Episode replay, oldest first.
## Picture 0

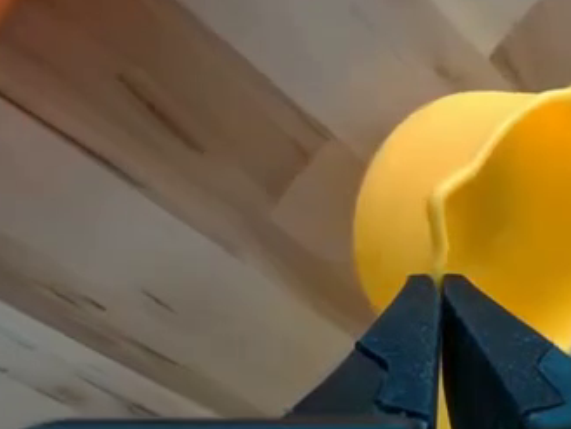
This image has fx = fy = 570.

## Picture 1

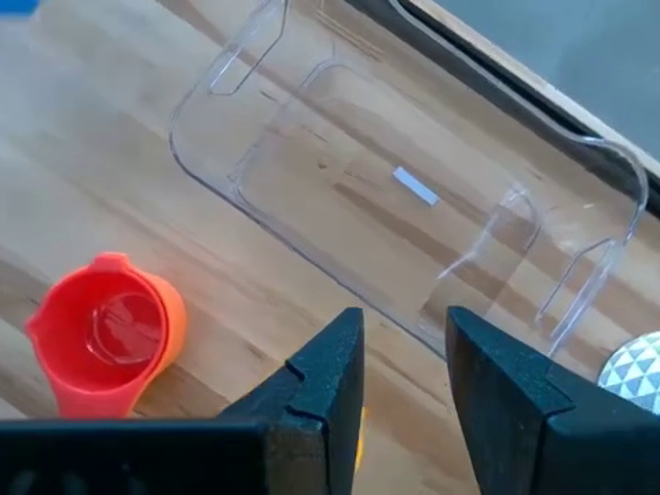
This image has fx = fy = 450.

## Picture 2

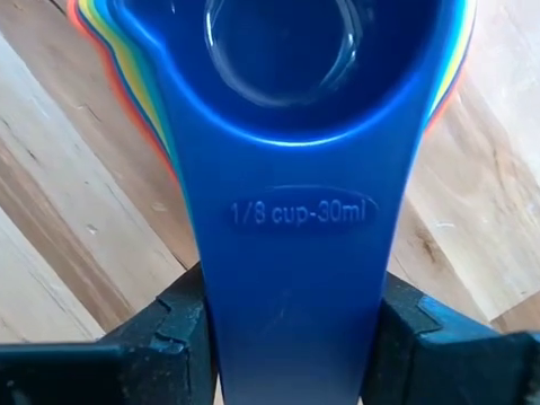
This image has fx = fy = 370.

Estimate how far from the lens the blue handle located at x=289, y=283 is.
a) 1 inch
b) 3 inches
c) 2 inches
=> b)
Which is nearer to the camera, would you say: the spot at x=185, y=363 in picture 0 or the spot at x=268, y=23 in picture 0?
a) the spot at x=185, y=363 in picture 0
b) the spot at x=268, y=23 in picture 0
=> b)
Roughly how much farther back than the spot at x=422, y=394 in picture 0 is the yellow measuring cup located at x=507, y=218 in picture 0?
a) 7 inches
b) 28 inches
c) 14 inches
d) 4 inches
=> d)
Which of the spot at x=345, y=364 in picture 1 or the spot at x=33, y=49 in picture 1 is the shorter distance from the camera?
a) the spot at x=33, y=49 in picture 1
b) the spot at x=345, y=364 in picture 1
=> b)
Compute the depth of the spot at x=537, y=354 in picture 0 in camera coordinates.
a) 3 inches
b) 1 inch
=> a)
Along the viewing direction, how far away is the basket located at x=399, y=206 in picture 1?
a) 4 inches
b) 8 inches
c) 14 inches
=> c)
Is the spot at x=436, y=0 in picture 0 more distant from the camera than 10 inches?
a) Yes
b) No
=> b)
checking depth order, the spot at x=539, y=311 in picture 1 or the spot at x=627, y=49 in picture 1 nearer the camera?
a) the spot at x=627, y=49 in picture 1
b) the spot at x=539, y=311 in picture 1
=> b)
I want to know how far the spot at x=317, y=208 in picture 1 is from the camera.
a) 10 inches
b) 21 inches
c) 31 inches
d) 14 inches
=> d)
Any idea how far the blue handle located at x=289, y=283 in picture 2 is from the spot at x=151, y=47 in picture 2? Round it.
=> 2 inches.
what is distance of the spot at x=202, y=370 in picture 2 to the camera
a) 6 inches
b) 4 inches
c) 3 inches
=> c)
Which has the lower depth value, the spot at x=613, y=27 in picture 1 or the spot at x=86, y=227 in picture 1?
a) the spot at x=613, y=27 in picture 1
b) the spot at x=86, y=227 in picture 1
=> b)
